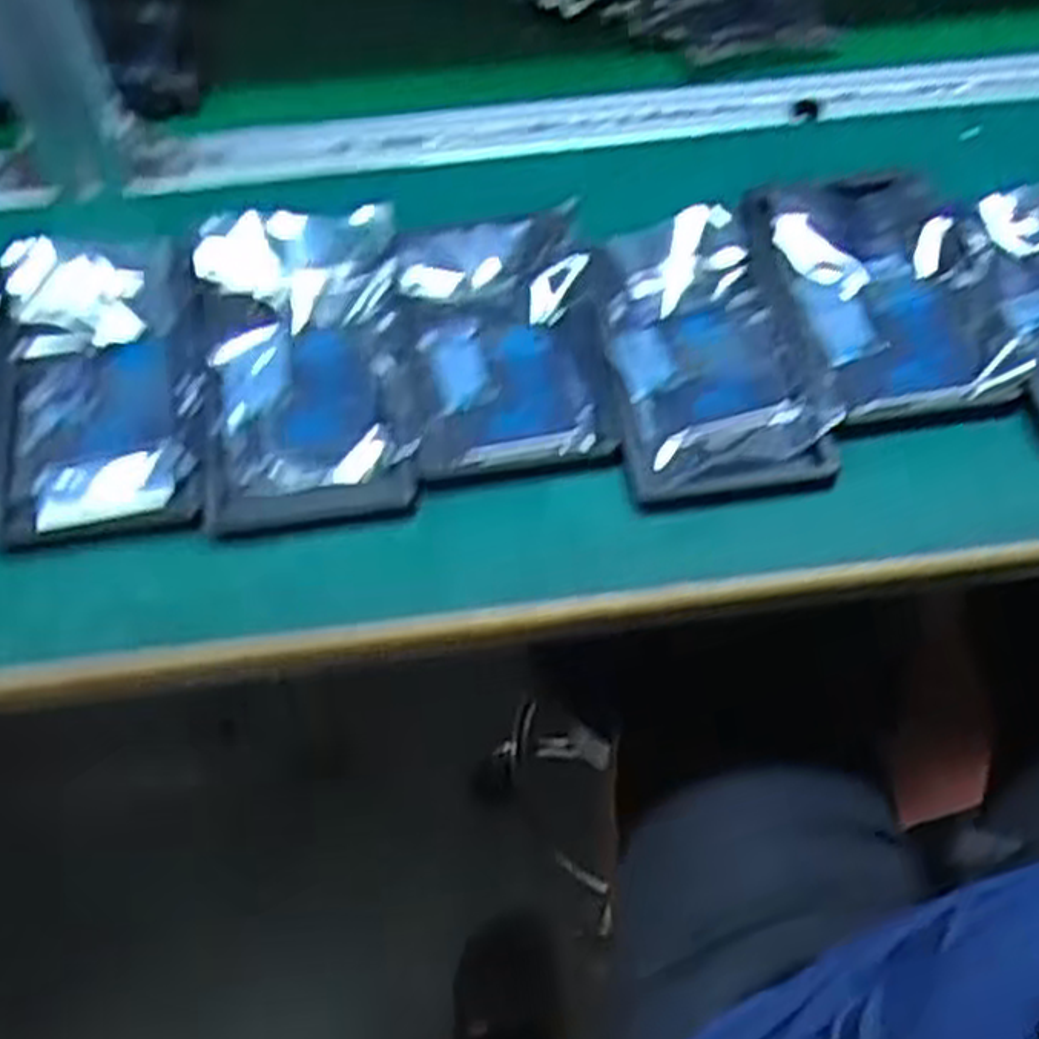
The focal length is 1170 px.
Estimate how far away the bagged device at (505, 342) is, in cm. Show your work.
Endpoints: (486, 222), (519, 473)
True size ≈ 12.2 cm
Size in pixels = √((519 - 486)² + (473 - 222)²) = 253 px
Distance = focal length · true size / size in pixels = 1170 · 12.2 / 253 = 56.4 cm
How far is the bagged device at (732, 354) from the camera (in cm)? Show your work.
Endpoints: (684, 207), (739, 495)
True size ≈ 14.0 cm
Size in pixels = √((739 - 684)² + (495 - 207)²) = 293 px
Distance = focal length · true size / size in pixels = 1170 · 14.0 / 293 = 55.9 cm
